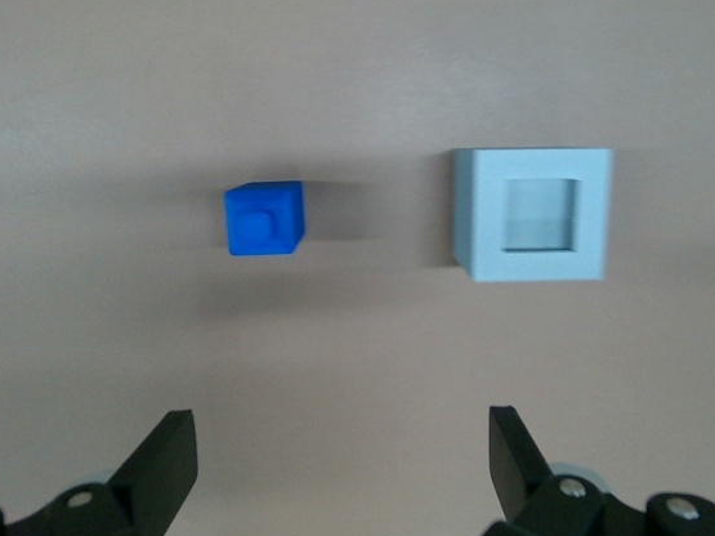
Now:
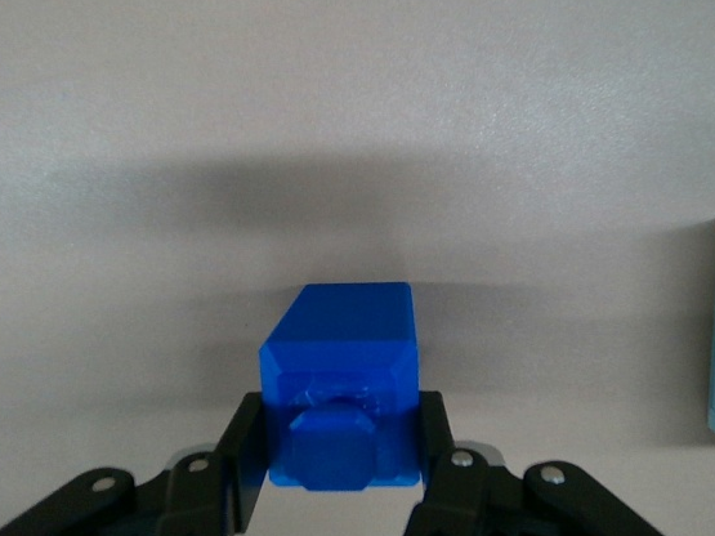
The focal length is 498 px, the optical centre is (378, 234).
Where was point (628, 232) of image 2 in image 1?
[410, 155]
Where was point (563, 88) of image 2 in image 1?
[375, 83]
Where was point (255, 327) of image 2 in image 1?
[222, 205]
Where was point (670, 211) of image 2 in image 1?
[430, 145]
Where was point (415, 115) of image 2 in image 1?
[302, 95]
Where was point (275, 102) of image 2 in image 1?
[231, 87]
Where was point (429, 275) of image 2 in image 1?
[311, 177]
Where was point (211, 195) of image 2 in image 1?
[198, 135]
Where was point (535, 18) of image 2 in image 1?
[360, 48]
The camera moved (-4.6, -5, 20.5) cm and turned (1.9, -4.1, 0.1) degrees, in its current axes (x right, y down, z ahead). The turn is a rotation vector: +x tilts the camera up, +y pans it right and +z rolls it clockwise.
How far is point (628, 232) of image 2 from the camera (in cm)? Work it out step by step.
Same point in image 1: (410, 155)
Lens distortion: small
Without the rotation = (410, 155) rotated by (-1.9, 4.1, -0.1) degrees = (446, 171)
Parallax in x = 446 − 628 = -182 px
Pixels from centre = 446 − 378 = 68 px
Depth = (focal length × move right − pixels from centre × move ahead) ÷ parallax = (498 × (-4.6) − 68 × 20.5) ÷ (-182) = (-2290.8 − 1394) ÷ (-182) = -3684.8 ÷ (-182) = 20.2 cm
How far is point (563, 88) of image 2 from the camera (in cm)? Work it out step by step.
Same point in image 1: (375, 83)
Lens distortion: small
Without the rotation = (375, 83) rotated by (-1.9, 4.1, -0.1) degrees = (410, 101)
Parallax in x = 410 − 563 = -153 px
Pixels from centre = 410 − 378 = 32 px
Depth = (focal length × move right − pixels from centre × move ahead) ÷ parallax = (498 × (-4.6) − 32 × 20.5) ÷ (-153) = (-2290.8 − 656) ÷ (-153) = -2946.8 ÷ (-153) = 19.3 cm
